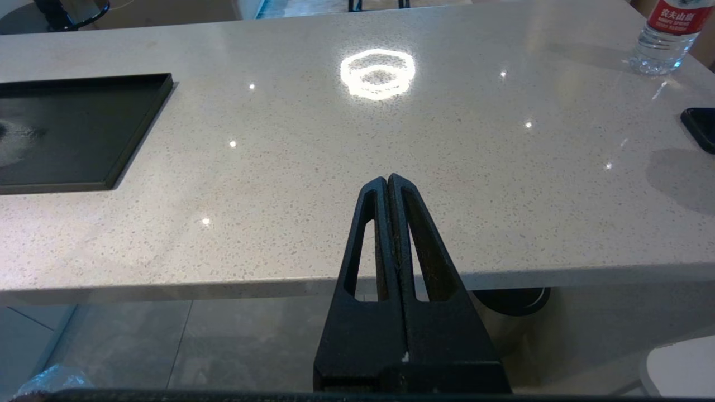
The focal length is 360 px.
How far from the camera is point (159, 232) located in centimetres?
37.9

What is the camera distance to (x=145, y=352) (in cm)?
110.9

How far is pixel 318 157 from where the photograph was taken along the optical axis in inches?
17.31

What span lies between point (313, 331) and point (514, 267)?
0.910 metres

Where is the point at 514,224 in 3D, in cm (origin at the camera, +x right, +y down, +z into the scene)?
(15.7, 1.8, 36.1)

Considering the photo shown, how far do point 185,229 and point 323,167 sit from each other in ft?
0.546

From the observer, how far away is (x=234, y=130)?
0.483 meters

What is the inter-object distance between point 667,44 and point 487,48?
0.772ft

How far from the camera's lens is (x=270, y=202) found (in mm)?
397

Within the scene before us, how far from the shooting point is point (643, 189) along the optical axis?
1.255ft

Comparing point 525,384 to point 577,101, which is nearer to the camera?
point 577,101

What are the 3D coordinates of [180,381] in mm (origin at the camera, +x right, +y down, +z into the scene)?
(-531, 516, 1054)

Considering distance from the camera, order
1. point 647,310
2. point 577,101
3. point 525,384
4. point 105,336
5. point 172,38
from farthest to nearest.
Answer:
point 105,336
point 525,384
point 172,38
point 647,310
point 577,101

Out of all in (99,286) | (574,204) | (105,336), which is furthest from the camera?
(105,336)

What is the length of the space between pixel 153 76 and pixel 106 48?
20.5 cm

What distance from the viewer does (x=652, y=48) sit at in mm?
491

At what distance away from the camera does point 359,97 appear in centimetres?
51.6

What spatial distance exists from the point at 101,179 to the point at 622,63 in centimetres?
73.7

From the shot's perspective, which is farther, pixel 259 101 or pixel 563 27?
pixel 563 27

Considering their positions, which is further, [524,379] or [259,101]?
[524,379]

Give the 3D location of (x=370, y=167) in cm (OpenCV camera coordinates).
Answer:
(1.3, -4.7, 42.3)

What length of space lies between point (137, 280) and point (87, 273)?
0.180 feet

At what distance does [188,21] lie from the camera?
2.068 metres
